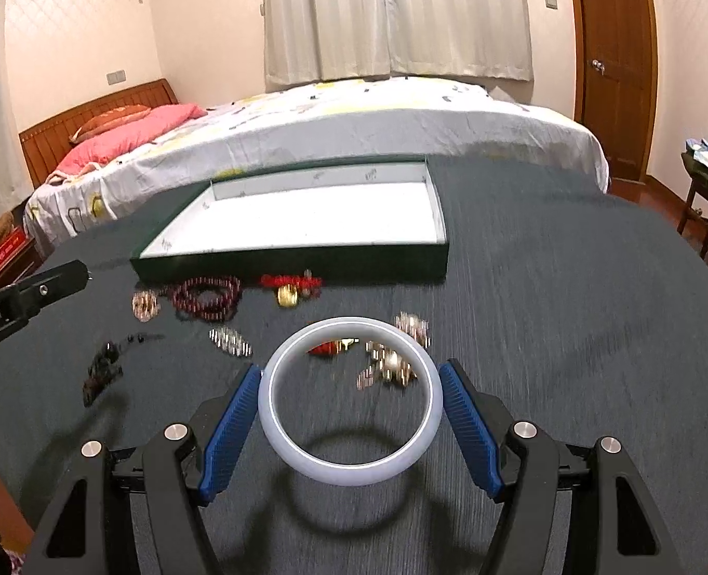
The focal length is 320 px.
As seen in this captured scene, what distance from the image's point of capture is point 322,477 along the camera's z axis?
8.9 centimetres

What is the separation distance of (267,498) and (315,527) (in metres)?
0.030

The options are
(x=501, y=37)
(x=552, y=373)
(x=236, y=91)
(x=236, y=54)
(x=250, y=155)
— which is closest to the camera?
(x=552, y=373)

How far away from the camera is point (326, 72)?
1.604 metres

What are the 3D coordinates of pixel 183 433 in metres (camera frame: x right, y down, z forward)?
(-0.044, 0.038, 0.068)

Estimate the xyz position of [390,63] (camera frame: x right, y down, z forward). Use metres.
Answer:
(0.223, -1.337, 1.550)

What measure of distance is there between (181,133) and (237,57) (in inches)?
45.00

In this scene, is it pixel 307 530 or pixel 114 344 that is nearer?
pixel 307 530

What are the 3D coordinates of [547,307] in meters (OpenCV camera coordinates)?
(0.151, 0.016, 0.215)

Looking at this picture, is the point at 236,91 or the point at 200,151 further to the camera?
the point at 236,91

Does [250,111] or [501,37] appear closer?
[250,111]

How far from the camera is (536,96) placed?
1534mm

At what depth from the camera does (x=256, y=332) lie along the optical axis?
0.234 m

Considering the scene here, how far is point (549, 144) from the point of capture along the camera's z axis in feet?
1.694

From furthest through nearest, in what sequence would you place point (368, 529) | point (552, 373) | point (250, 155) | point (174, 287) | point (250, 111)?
point (250, 111)
point (250, 155)
point (174, 287)
point (552, 373)
point (368, 529)

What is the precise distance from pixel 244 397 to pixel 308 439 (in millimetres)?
83

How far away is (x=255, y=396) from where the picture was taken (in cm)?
10.9

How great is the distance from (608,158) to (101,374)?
2.729 metres

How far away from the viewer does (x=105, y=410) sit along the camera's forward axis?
0.180 metres

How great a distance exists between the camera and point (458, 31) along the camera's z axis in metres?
1.315

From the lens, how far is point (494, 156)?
1.813 feet

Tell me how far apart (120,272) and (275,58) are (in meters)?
1.902

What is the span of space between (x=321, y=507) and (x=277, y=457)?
0.128 ft
